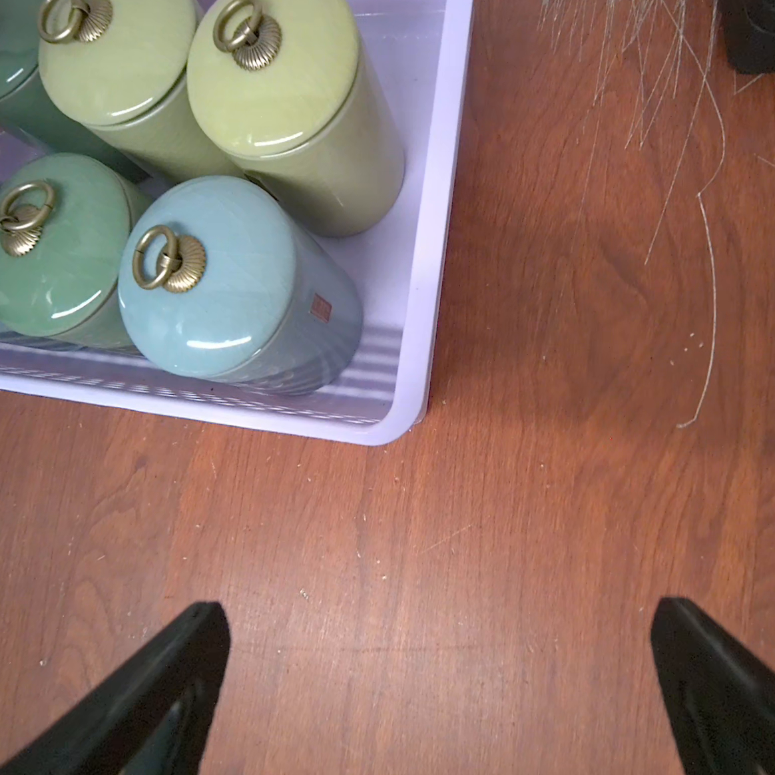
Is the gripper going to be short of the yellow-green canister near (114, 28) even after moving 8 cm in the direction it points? Yes.
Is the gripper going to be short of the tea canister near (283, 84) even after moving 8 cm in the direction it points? Yes.
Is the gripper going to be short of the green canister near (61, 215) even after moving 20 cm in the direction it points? No.
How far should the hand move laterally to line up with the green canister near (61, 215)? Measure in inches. Roughly 6.4 in left for the green canister near (61, 215).
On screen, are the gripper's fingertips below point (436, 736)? No.
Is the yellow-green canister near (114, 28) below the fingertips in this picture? No.
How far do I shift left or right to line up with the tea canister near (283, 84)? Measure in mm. It's 65 mm left.
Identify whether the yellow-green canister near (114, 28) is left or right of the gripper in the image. Left.
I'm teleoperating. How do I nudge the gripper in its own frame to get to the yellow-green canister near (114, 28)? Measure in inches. The hand-frame displacement from the fingertips to the yellow-green canister near (114, 28) is 5.7 in left, 5.0 in up and 6.7 in forward.
